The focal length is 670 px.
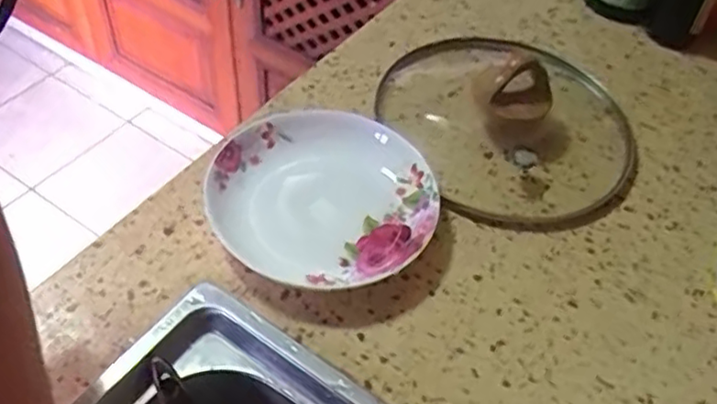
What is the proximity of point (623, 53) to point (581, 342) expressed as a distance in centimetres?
40.0

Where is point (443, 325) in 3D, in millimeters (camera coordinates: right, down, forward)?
(68, 99, 537)

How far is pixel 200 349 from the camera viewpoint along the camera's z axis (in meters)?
0.524

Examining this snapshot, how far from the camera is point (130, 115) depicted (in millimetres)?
1811

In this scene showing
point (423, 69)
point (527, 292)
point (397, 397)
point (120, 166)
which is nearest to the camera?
point (397, 397)

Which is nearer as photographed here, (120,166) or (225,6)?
(225,6)

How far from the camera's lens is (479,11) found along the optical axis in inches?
32.49

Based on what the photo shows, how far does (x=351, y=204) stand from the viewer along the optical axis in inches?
23.66

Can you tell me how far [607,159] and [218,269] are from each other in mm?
396

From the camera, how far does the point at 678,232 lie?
24.29 inches

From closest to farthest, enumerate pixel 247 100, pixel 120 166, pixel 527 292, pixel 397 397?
1. pixel 397 397
2. pixel 527 292
3. pixel 247 100
4. pixel 120 166

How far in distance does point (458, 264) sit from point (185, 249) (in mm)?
233

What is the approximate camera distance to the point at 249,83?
1416 mm

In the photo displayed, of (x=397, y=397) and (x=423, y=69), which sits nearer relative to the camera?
(x=397, y=397)

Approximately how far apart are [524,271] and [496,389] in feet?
0.379

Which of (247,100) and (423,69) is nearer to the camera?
(423,69)

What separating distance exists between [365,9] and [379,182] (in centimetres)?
59.8

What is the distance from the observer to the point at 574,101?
740 millimetres

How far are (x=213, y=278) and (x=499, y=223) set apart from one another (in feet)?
0.842

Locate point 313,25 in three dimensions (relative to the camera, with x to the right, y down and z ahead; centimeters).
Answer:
(-8.3, -32.3, 122.6)

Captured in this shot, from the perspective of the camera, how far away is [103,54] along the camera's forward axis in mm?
1687

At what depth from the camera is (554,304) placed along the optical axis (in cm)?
55.9

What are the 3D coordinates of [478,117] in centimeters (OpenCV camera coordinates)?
(12.0, -8.5, 67.3)
